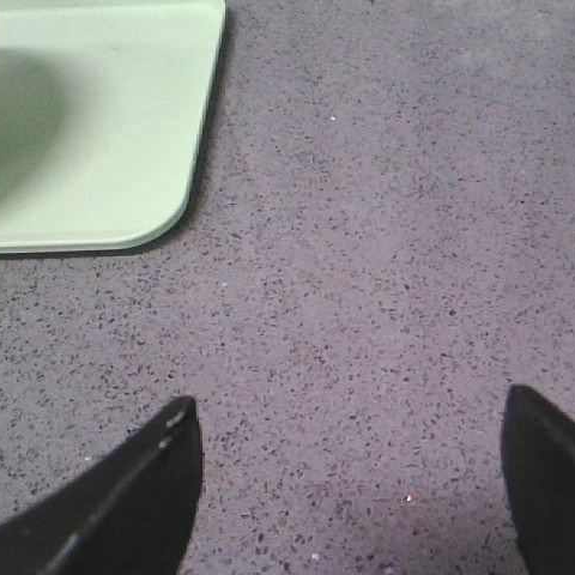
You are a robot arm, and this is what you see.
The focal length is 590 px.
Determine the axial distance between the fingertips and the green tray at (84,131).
11.4 inches
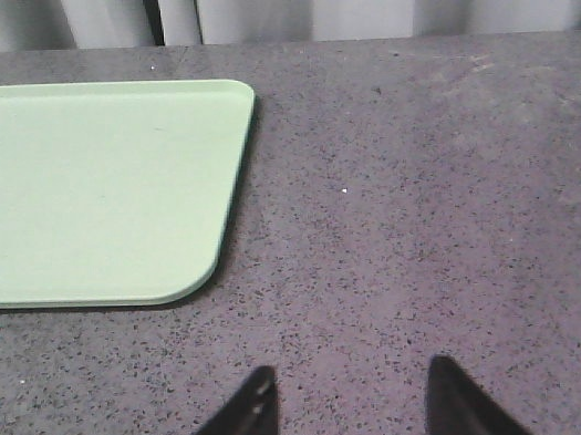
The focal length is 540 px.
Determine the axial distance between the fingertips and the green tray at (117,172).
12.8 inches
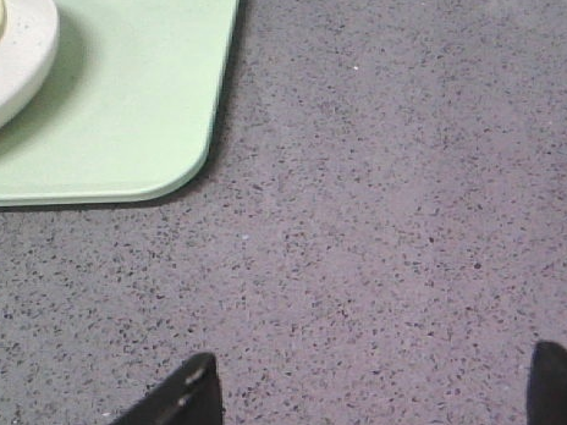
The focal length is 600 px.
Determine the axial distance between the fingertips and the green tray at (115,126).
10.1 inches
